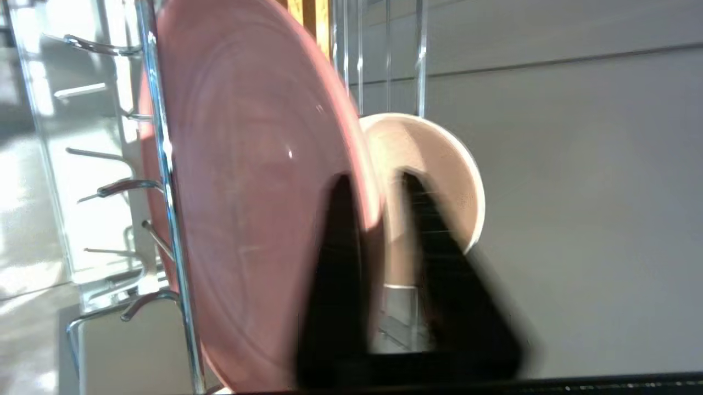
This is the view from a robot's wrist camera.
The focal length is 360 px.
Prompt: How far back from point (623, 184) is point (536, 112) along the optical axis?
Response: 3.8 cm.

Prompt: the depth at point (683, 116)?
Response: 22.4 cm, roughly.

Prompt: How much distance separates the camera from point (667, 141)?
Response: The camera is 23.2 cm from point (667, 141).

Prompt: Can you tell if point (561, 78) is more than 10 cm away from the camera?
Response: Yep.

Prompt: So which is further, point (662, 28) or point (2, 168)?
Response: I think point (2, 168).

